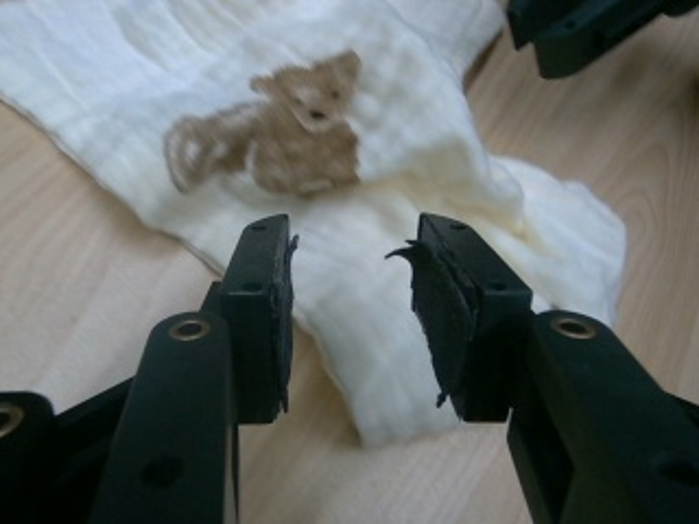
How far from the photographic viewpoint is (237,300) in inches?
3.00

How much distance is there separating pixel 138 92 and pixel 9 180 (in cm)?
5.8

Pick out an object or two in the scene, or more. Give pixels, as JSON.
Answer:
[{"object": "crumpled cream cloth", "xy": [383, 164]}]

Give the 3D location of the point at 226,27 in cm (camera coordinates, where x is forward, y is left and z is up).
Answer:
(20.6, 5.5, 10.5)

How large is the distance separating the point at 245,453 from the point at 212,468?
0.09 metres

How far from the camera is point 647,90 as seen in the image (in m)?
0.27

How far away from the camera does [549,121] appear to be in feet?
0.76

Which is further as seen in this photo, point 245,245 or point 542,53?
point 542,53

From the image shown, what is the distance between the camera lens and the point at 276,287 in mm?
82

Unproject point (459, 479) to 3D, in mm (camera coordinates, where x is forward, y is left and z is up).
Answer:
(141, -32, -64)

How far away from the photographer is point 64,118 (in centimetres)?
16.5

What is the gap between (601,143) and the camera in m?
0.23

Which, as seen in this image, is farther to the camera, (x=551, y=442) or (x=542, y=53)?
(x=542, y=53)

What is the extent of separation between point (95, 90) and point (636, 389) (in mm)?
193

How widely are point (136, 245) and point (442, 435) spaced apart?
11.3 centimetres

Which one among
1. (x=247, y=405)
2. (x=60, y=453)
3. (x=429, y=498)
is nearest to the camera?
(x=60, y=453)

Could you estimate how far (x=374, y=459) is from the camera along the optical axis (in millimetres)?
137

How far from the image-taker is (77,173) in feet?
0.51
